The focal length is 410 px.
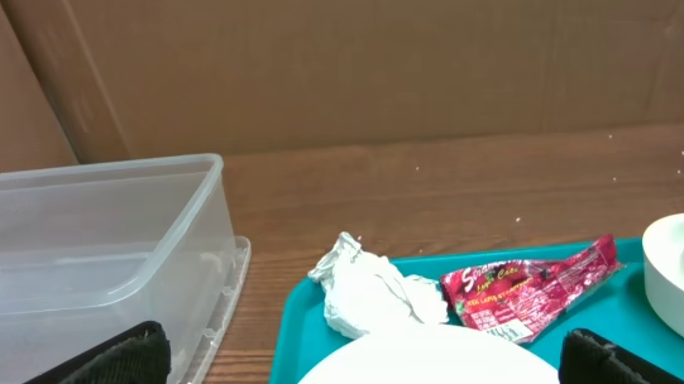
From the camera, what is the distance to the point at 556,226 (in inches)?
15.21

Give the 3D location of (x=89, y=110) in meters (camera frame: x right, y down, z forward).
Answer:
(-0.390, -0.126, 0.658)

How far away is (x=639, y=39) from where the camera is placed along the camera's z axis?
0.505m

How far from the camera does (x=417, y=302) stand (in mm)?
285

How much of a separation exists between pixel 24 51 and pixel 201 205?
1.727 ft

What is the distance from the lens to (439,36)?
0.536 m

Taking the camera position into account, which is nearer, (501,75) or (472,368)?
(472,368)

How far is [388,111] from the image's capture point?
1.956 ft

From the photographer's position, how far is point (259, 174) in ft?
1.888

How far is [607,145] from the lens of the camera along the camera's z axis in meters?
0.518

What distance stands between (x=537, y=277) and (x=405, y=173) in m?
0.248

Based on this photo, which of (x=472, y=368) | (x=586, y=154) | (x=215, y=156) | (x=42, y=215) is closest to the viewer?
(x=472, y=368)

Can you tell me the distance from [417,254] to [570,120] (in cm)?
35.6

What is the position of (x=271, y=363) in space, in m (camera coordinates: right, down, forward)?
(-0.051, 0.124, 0.297)

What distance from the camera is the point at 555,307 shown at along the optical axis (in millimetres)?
284

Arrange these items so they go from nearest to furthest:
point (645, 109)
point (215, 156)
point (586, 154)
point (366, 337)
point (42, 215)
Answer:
point (366, 337) < point (215, 156) < point (42, 215) < point (586, 154) < point (645, 109)

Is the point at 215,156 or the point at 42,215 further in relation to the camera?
the point at 42,215

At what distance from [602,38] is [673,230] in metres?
0.332

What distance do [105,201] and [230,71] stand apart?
0.272 m

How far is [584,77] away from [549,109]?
0.193 feet

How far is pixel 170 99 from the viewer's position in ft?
2.068

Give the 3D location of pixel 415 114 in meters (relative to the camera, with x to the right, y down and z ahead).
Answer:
(0.107, -0.113, 0.593)

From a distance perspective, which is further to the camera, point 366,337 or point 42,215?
point 42,215
